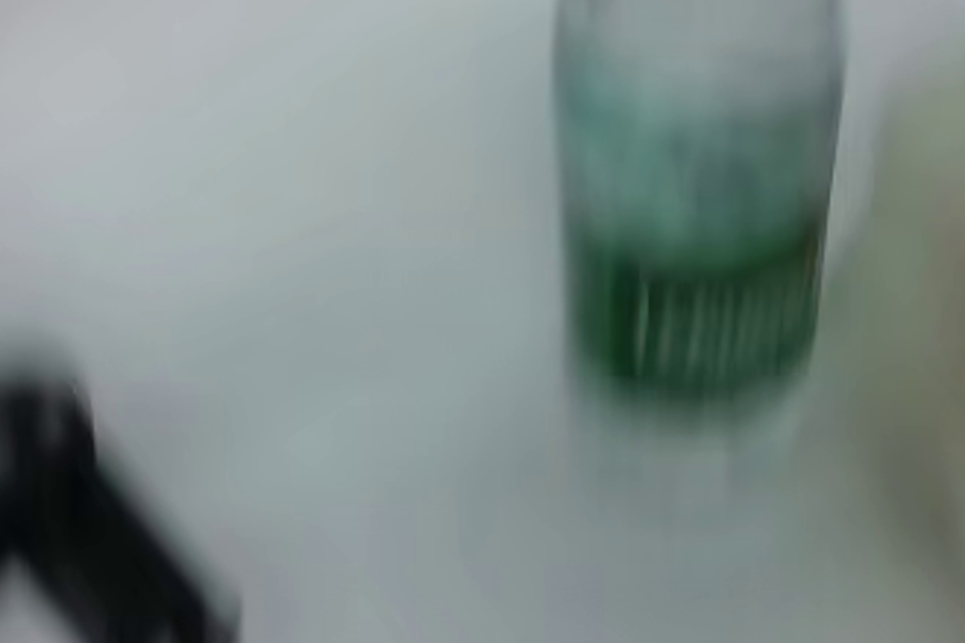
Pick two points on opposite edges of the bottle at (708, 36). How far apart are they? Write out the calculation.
Actual size ≈ 5.7 cm
Opposite edges: (555, 36), (843, 36)
Size in pixels = 843 - 555 = 288 px
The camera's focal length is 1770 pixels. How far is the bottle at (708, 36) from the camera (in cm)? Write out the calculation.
Depth = focal length × actual size / size in pixels = 1770 × 5.7 / 288 = 35.0 cm
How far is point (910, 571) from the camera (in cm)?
40.7
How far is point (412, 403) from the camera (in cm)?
44.4
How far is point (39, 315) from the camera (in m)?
0.47
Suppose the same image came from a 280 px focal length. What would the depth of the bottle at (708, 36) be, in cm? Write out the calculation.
Depth = focal length × actual size / size in pixels = 280 × 5.7 / 288 = 5.5 cm
